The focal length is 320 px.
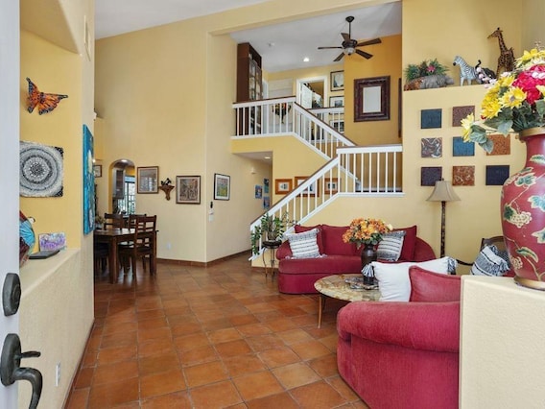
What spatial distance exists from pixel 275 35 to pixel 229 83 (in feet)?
5.21

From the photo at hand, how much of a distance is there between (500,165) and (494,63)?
188cm

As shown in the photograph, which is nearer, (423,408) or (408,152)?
(423,408)

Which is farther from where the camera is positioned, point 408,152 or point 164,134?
point 164,134

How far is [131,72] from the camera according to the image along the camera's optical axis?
7.08 metres

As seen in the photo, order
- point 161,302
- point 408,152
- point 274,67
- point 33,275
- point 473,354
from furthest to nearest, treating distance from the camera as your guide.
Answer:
point 274,67, point 408,152, point 161,302, point 33,275, point 473,354

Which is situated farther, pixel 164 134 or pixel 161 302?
pixel 164 134

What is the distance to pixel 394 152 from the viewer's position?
17.3 ft

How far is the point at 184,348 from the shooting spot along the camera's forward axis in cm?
287

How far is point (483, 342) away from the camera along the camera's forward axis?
118 centimetres

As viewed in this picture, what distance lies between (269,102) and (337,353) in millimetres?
5638

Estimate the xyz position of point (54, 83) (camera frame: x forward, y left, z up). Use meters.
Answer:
(2.47, 1.64, 0.92)

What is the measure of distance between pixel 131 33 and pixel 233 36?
7.20 ft

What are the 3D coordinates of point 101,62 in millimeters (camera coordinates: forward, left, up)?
(7307, 3829, 3174)

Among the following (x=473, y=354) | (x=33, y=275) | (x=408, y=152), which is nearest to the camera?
(x=473, y=354)

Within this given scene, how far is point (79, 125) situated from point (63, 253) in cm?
100

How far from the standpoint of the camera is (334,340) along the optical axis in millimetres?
2996

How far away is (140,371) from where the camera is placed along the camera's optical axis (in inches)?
98.3

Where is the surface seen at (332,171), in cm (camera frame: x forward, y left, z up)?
(599, -114, 63)

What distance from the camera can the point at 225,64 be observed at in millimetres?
7105

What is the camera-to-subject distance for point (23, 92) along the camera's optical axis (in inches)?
89.1

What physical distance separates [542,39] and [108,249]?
277 inches

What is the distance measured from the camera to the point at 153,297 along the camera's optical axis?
4.36 meters
